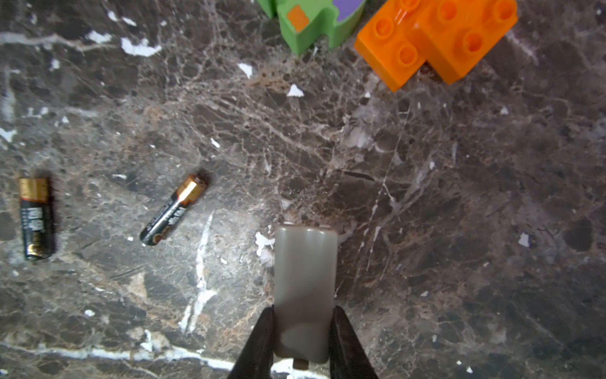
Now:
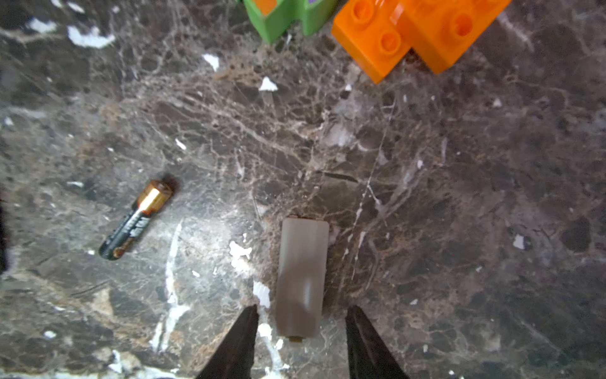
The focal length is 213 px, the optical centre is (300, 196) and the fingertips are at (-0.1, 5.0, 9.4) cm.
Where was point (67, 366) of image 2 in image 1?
[103, 343]
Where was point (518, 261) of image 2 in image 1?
[523, 258]
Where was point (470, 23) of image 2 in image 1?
[480, 40]
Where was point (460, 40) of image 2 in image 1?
[470, 55]
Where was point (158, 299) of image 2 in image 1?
[188, 284]
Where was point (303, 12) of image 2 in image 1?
[331, 28]
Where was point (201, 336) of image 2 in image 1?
[226, 320]
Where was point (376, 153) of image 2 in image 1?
[391, 154]
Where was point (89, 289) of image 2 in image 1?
[126, 272]
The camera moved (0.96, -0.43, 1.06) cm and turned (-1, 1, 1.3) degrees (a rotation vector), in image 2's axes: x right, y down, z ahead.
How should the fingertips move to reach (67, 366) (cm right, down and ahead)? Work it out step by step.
Match in image 1: (103, 343)
Lens distortion: small
Corrected for the turn = (103, 343) rotated by (1, -1, -1.3) degrees = (102, 344)
Parallax in x = 102 − 67 = 35 px
Pixels from centre = 102 − 300 = -198 px
Depth = (focal length × move right − pixels from centre × move ahead) / parallax = (213 × 0.96 − (-198) × 1.06) / 35 = (204.48 − (-209.88)) / 35 = 414.36 / 35 = 11.8 cm
Right of the camera ≈ -13.0 cm
Down from the camera ≈ 8.8 cm
From the fingertips = (right, down, depth) − fingertips = (-13.0, 8.8, 11.8) − (-0.1, 5.0, 9.4) = (-12.9, 3.8, 2.4) cm
Between the fingers? no
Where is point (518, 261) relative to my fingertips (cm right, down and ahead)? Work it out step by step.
Match in image 1: (523, 258)
Lens distortion: small
Corrected for the turn = (523, 258) rotated by (1, -1, -1.3) degrees = (516, 248)
Parallax in y = 248 − 261 = -13 px
Pixels from centre = 248 − 196 = 52 px
Depth = (focal length × move down − pixels from centre × move ahead) / parallax = (213 × (-0.43) − 52 × 1.06) / (-13) = (-91.59 − 55.12) / (-13) = -146.71 / (-13) = 11.3 cm
Right of the camera ≈ 11.6 cm
Down from the camera ≈ 3.2 cm
From the fingertips = (right, down, depth) − fingertips = (11.6, 3.2, 11.3) − (-0.1, 5.0, 9.4) = (11.7, -1.8, 1.9) cm
Between the fingers? no
